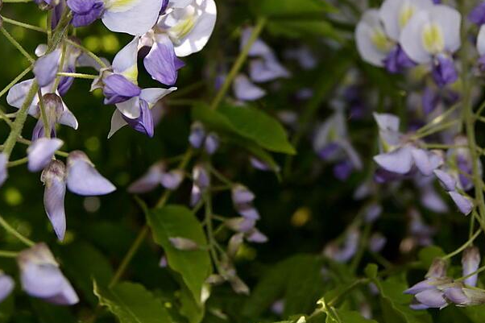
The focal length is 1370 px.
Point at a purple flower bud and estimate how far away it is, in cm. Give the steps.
Location: (55, 195)
Edges: (51, 159), (59, 240)
Apparent size = √((59 - 51)² + (240 - 159)²) = 81 px
Physical size ≈ 2.1 cm
Distance from the camera = focal length · physical size / apparent size = 1370 · 2.1 / 81 = 35.5 cm
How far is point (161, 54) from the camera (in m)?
0.399
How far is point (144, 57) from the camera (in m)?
0.402
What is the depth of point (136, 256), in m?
0.492
